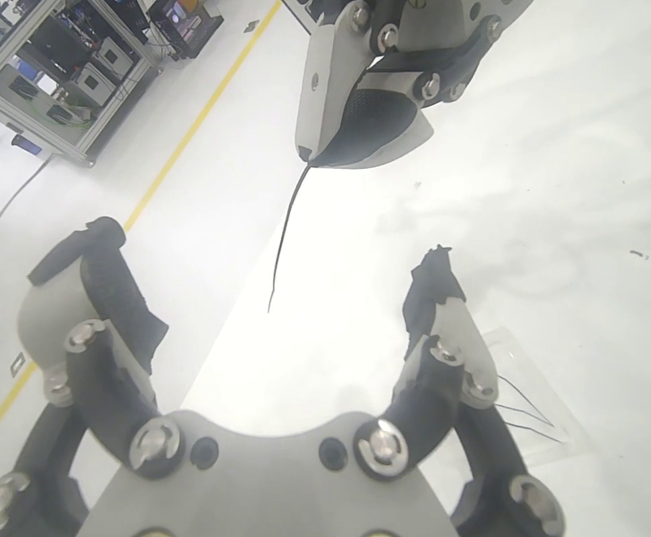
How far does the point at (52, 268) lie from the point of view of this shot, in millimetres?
It's roughly 76 mm from the lens.
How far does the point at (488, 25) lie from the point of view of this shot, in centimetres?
It's 11.7 cm away.
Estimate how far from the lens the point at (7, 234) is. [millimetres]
Roughly 2476 mm.
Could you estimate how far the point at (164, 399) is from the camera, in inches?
I'd say 48.4 in.
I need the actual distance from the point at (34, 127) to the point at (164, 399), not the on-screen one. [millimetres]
Close to 2450 mm.
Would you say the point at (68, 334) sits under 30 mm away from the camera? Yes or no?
no
